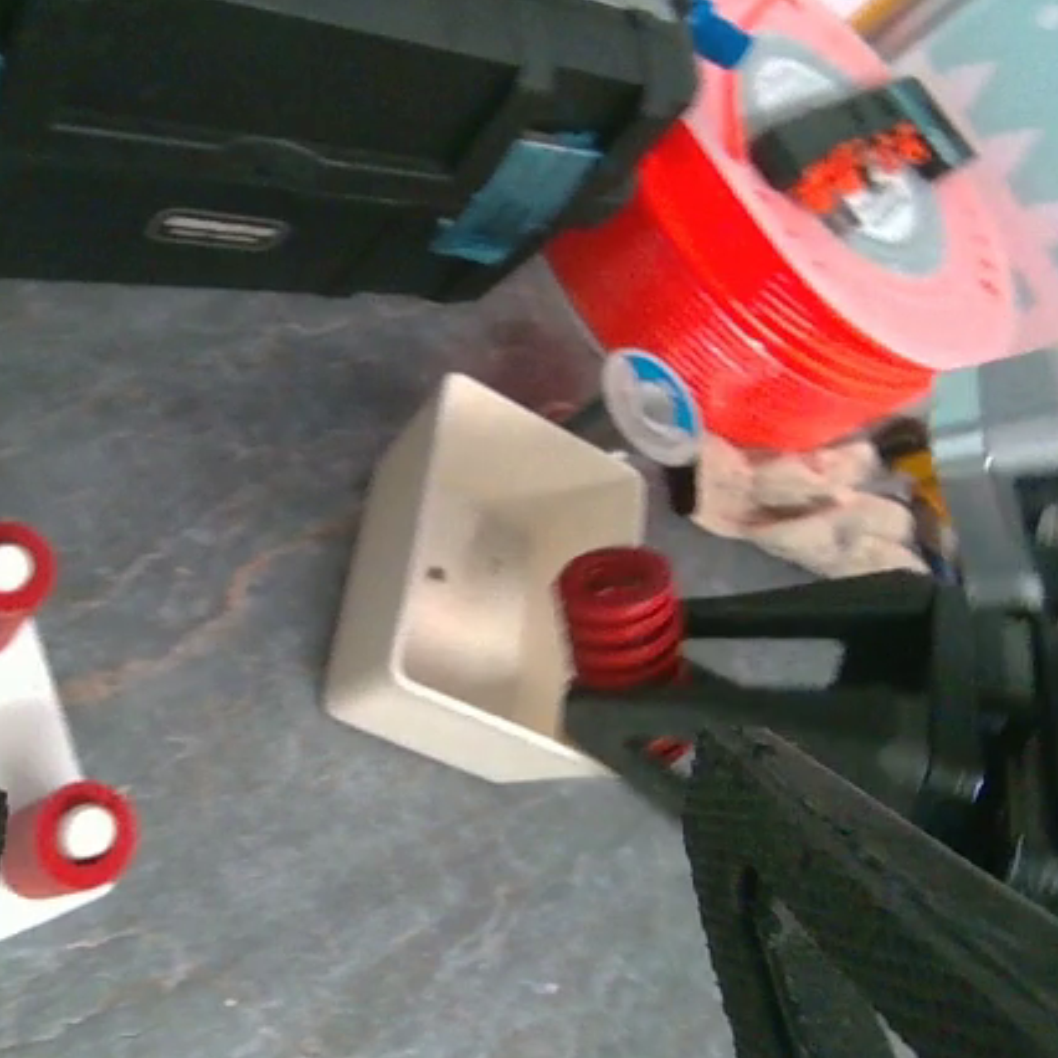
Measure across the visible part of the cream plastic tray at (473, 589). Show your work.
Physical span: about 15.4 cm
Edge pixels: (455, 765), (536, 415)
Span in pixels = sqrt((536 - 455)^2 + (765 - 415)^2) = 359 px
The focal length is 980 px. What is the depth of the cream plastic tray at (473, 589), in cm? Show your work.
Distance = focal length * physical span / span in pixels = 980 * 15.4 / 359 = 42.0 cm
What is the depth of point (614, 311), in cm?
57.8
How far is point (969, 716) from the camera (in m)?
0.20
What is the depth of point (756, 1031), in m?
0.08
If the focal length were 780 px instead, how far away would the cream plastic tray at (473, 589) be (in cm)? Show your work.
Distance = focal length * physical span / span in pixels = 780 * 15.4 / 359 = 33.5 cm
